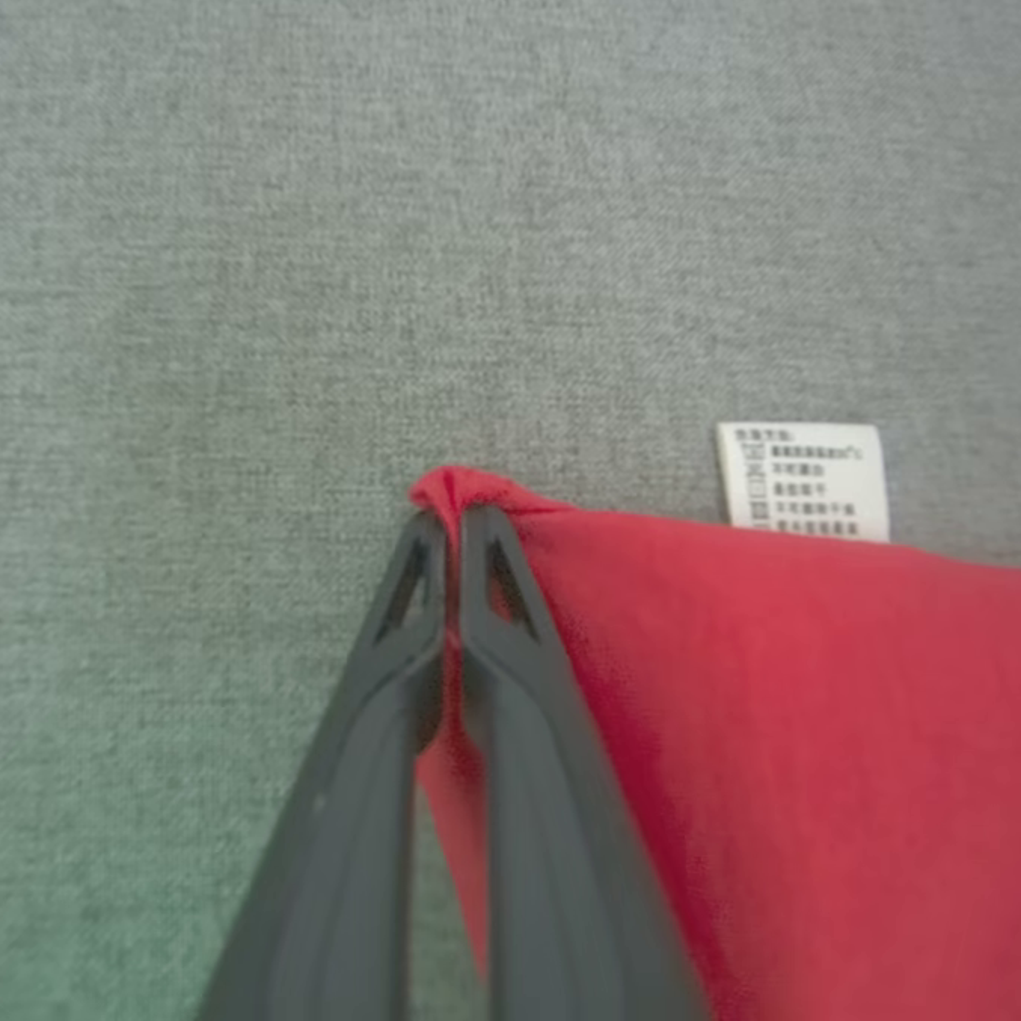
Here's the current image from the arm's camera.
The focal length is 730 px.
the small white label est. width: 17 mm
